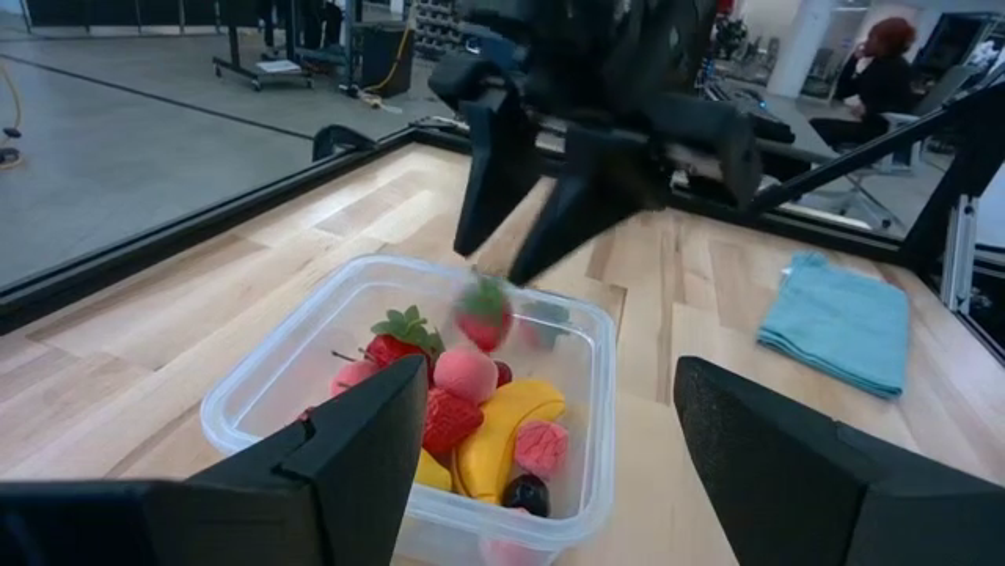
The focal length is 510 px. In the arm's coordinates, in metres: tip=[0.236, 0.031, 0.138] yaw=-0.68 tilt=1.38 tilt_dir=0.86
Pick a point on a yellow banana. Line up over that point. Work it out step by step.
Yellow banana: pixel (503, 433)
Going straight down, the gripper lands: below the picture
Error right in the picture ≈ 0.009 m
Error up in the picture ≈ 0.121 m
Picture right, in the arm's axes = (cos(yaw), sin(yaw)) = (cos(-0.68), sin(-0.68)) = (0.778, -0.629)
Picture up, in the arm's axes = (-sin(yaw), cos(yaw)) = (0.629, 0.778)
Move = error right × picture right + error up × picture up = 0.009 × (0.778, -0.629) + 0.121 × (0.629, 0.778) = (0.083, 0.088) m
Target = tip + move = (0.236, 0.031) + (0.083, 0.088) = (0.319, 0.119) m
Distance to move = √(0.083² + 0.088²) = 0.121 m
Lined up to begin with (within 0.02 m)? 0.121 ≥ 0.02, so no
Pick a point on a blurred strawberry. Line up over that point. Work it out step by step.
Blurred strawberry: pixel (482, 312)
Going straight down, the gripper lands: below the picture
Error right in the picture ≈ -0.010 m
Error up in the picture ≈ 0.194 m
Picture right, in the arm's axes = (cos(yaw), sin(yaw)) = (cos(-0.68), sin(-0.68)) = (0.778, -0.629)
Picture up, in the arm's axes = (-sin(yaw), cos(yaw)) = (0.629, 0.778)
Move = error right × picture right + error up × picture up = -0.010 × (0.778, -0.629) + 0.194 × (0.629, 0.778) = (0.114, 0.157) m
Target = tip + move = (0.236, 0.031) + (0.114, 0.157) = (0.350, 0.188) m
Distance to move = √(0.114² + 0.157²) = 0.194 m
Lined up to begin with (within 0.02 m)? 0.194 ≥ 0.02, so no
